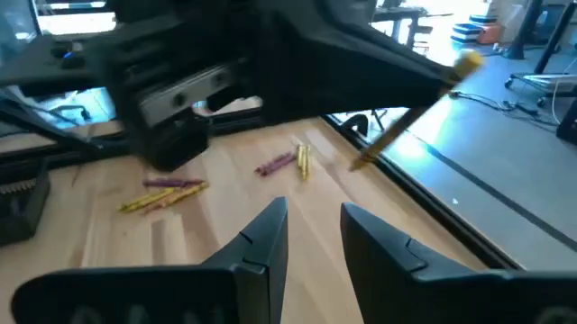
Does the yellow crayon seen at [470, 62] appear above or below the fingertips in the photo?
Above
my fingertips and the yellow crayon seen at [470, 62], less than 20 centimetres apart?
Yes
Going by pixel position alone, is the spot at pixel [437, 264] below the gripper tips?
Yes
